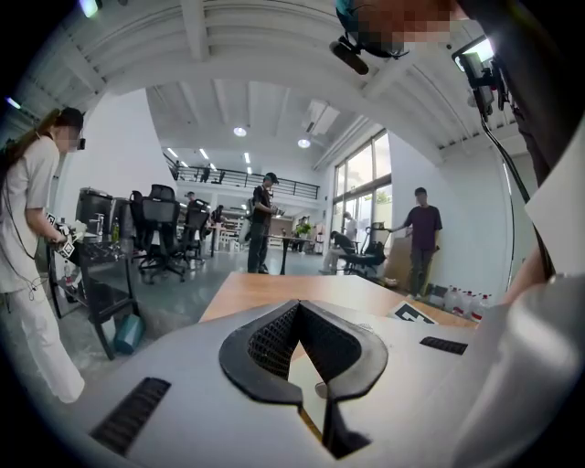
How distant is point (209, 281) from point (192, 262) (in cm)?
107.0

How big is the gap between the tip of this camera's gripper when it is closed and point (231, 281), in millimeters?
764

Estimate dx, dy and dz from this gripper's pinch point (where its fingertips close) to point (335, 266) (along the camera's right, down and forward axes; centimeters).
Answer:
(95.5, 76.4, 313.1)

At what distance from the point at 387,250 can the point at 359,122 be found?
4063 mm

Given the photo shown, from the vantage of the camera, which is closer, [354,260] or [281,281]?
[281,281]

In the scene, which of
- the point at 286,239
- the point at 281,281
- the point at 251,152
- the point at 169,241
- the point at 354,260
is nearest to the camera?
the point at 281,281

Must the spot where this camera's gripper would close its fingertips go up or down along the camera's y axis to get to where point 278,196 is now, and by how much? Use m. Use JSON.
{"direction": "up", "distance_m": 1.857}

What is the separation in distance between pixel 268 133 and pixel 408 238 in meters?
7.134

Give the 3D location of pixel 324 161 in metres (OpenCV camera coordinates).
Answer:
(1.429, -3.493, 6.186)

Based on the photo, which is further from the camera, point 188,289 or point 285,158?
point 285,158

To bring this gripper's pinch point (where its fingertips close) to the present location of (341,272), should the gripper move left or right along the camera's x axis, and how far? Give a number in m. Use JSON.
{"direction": "right", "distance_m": 1.143}

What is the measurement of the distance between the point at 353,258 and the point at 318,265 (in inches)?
57.52

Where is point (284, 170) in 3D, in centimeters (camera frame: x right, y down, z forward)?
(-56.0, -325.6, 678.1)

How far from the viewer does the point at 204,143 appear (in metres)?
5.496

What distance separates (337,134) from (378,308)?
662.3 cm

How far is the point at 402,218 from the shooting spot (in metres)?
2.652

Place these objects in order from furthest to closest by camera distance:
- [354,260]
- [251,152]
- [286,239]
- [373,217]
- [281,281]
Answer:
[251,152], [373,217], [354,260], [286,239], [281,281]

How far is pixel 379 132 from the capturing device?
11.966 ft

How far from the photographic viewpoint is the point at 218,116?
4.716m

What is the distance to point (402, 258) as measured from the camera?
2499 mm

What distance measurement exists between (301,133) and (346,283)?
269.60 inches

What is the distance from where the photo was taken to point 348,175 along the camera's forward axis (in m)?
5.344

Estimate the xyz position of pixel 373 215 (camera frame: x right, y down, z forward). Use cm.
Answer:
(239.6, -54.8, 390.3)

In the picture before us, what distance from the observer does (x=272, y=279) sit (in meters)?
0.883

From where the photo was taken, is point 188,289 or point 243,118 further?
point 243,118

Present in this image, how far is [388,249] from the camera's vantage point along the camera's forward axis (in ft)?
9.550

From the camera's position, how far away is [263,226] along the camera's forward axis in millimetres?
2120
